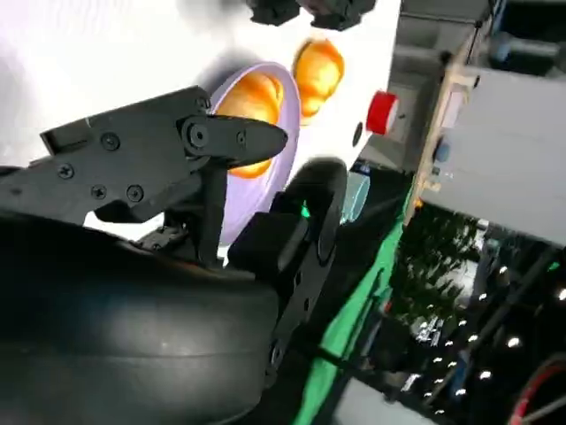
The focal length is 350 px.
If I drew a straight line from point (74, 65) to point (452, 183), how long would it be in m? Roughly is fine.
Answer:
2.6 m
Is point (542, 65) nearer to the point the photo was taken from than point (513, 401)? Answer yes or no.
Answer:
yes
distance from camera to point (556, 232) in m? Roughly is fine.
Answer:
2.4 m
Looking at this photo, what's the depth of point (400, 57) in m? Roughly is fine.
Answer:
2.1 m
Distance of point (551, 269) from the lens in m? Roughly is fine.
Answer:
4.2 m
